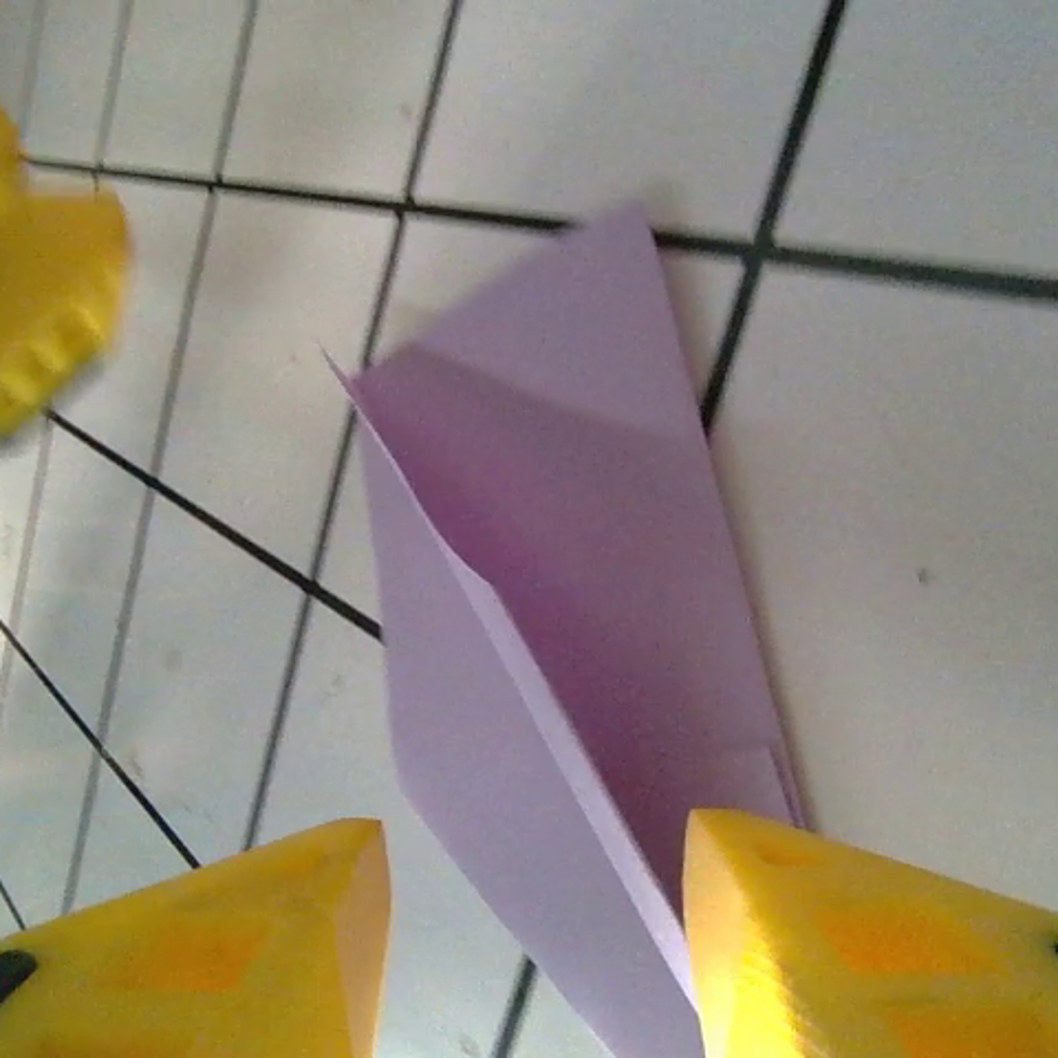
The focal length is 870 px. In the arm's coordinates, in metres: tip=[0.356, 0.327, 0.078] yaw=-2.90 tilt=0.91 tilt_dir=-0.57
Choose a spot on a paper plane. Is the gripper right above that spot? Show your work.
Paper plane: pixel (558, 596)
Going straight down, the gripper lands at: (794, 790)
Gap right in the picture ≈ -0.047 m
Gap up in the picture ≈ 0.035 m
Picture right, in the arm's axes = (cos(yaw), sin(yaw)) = (cos(-2.90), sin(-2.90)) = (-0.971, -0.239)
Picture up, in the arm's axes = (-sin(yaw), cos(yaw)) = (0.239, -0.971)
Move = gap right · picture right + gap up · picture up = -0.047 · (-0.971, -0.239) + 0.035 · (0.239, -0.971) = (0.054, -0.023) m
New position = tip + move = (0.356, 0.327) + (0.054, -0.023) = (0.410, 0.304) m
Distance to move = √(0.054² + (-0.023)²) = 0.059 m
Lined up (within 0.02 m)? 0.059 ≥ 0.02, so no
